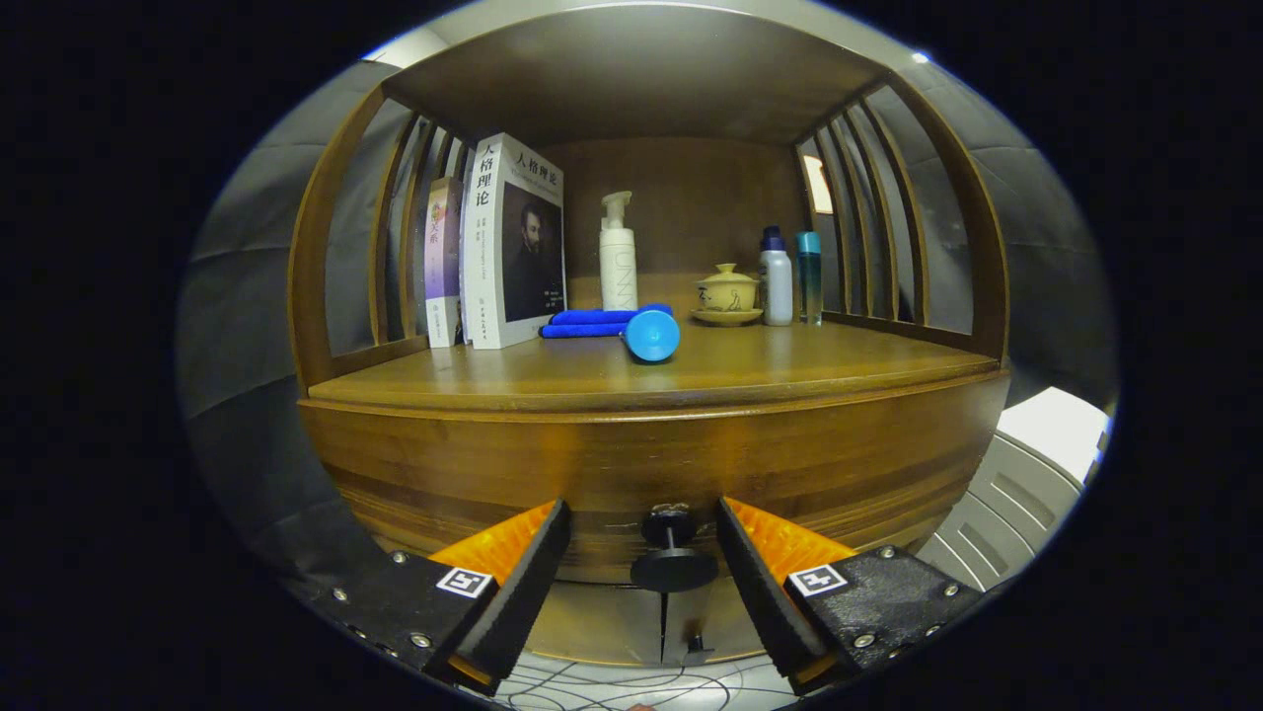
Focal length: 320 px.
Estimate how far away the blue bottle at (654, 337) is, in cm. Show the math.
Actual span: about 3.5 cm
Edge pixels: (623, 337), (680, 337)
Span in pixels = 680 - 623 = 57 px
Depth = focal length * actual span / span in pixels = 320 * 3.5 / 57 = 19.6 cm
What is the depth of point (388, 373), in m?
0.199
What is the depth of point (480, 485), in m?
0.141
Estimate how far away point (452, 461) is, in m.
0.139
